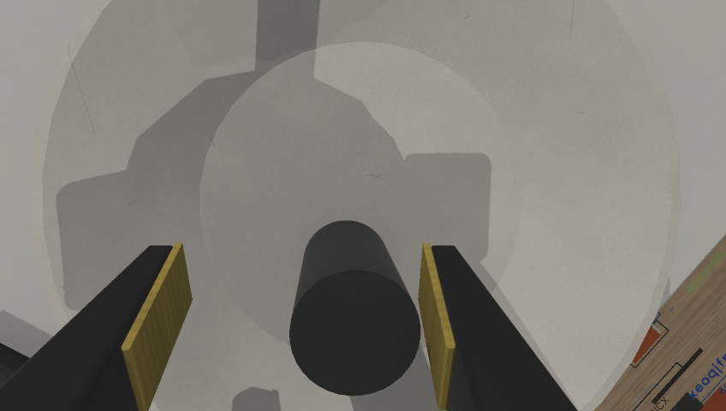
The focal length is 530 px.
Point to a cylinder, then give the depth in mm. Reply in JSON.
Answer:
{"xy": [352, 312], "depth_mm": 104}

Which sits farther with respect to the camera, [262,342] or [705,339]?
[705,339]

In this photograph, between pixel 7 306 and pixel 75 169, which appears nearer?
pixel 75 169

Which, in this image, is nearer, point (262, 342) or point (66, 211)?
point (66, 211)

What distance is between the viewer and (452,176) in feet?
0.529

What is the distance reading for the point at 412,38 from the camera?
153 millimetres

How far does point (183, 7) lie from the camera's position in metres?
0.137

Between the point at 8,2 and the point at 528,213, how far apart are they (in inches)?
6.43

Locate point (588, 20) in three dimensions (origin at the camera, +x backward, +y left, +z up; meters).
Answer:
(-0.140, -0.060, 0.049)

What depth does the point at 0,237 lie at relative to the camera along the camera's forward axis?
159mm

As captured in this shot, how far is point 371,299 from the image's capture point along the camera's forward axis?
0.104m

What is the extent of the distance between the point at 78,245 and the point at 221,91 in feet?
0.186

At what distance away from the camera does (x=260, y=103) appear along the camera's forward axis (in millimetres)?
154

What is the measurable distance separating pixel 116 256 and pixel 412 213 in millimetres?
85

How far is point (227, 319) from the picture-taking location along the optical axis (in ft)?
0.527

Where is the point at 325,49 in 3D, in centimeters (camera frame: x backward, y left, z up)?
(-15.3, 1.1, 4.5)

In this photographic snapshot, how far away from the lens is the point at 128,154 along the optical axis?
145mm

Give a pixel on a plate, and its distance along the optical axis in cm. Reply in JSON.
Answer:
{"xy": [376, 145], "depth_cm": 15.8}
